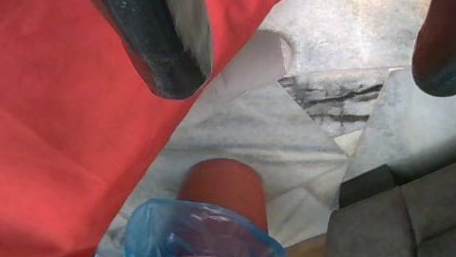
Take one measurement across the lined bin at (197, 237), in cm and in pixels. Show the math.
Real size: about 28.4 cm
Opposite edges: (124, 237), (271, 237)
Size in pixels = 271 - 124 = 147 px
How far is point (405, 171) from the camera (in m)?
0.881
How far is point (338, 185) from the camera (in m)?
0.914
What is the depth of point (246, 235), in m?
0.691
